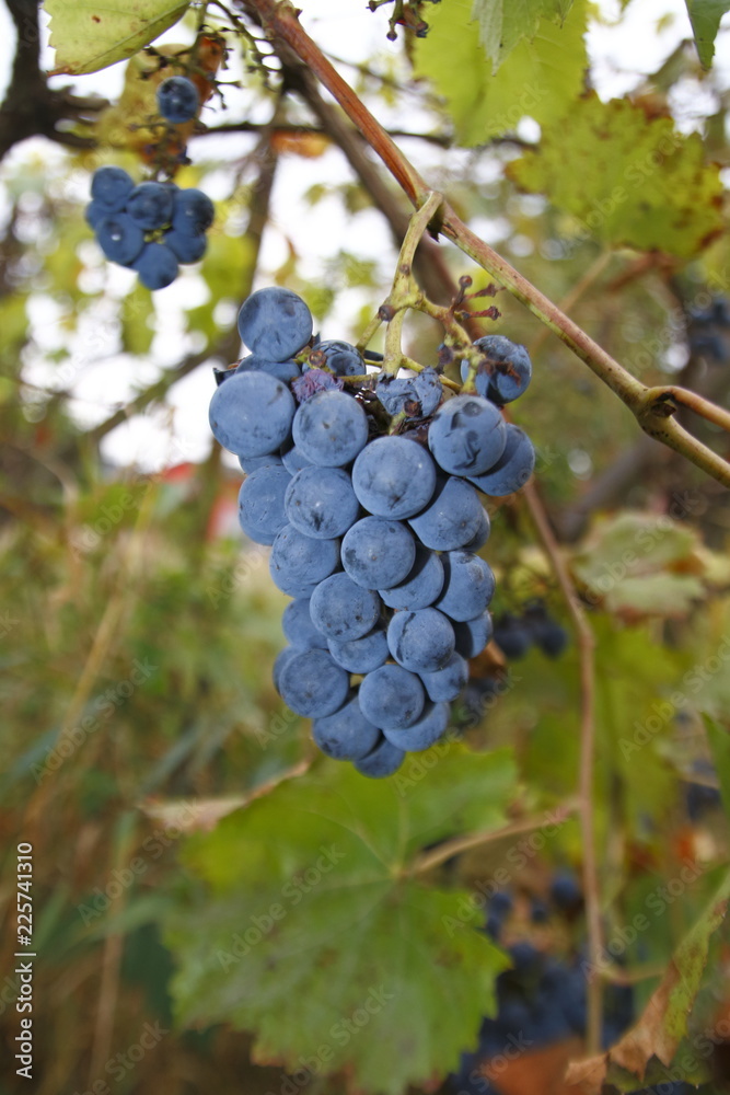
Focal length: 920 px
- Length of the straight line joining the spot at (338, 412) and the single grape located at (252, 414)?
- 18 millimetres
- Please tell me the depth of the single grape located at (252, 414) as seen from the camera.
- 168 millimetres
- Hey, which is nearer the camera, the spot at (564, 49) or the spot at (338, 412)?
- the spot at (338, 412)
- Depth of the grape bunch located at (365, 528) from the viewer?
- 167 millimetres
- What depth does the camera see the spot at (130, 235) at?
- 244 millimetres
